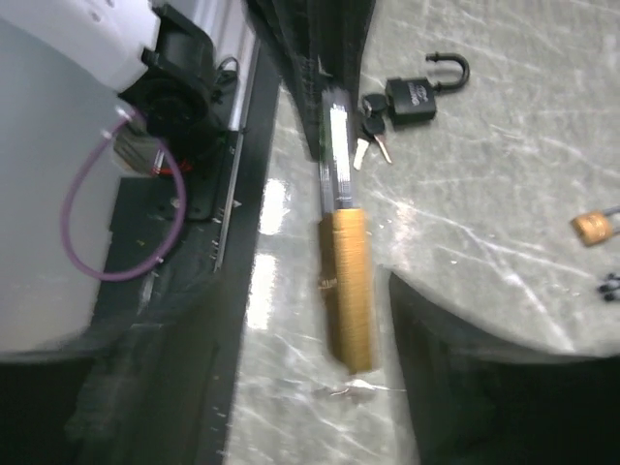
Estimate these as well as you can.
Distance of the surface at [263, 377] from the lens?
36.0 cm
Distance of the surface at [554, 118] from the lens?
43.3 cm
Distance of the surface at [199, 312] from the lens?
11.9 cm
